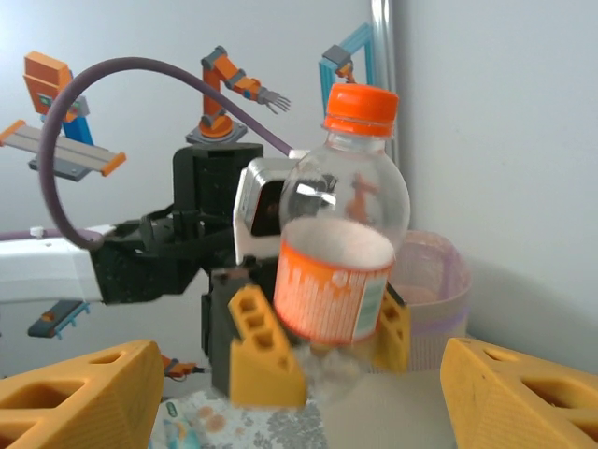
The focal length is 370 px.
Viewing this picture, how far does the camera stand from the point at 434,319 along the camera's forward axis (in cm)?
43.4

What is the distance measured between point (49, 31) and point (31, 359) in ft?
1.905

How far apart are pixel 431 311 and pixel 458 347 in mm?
371

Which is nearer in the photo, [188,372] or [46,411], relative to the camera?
[46,411]

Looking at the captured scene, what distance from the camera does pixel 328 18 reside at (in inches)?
30.24

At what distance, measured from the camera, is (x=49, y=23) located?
22.95 inches

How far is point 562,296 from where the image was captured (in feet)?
2.135

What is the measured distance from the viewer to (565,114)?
58.1 cm

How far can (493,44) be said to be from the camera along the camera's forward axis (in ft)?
2.174

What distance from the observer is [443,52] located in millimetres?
769

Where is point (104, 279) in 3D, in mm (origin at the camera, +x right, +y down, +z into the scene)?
(-158, 45, 295)

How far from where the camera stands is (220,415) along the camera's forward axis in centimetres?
69.6

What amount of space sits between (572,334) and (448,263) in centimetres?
30.0

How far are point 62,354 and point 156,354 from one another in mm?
778

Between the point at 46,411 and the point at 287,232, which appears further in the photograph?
the point at 287,232

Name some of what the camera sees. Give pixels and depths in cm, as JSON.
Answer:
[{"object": "pink bin", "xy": [439, 281], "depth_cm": 60.1}, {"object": "upright orange-capped bottle", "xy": [341, 234], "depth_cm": 16.0}]

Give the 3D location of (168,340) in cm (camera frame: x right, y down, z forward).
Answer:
(-28.4, 25.1, 79.1)

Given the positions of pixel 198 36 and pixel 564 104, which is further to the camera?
pixel 198 36
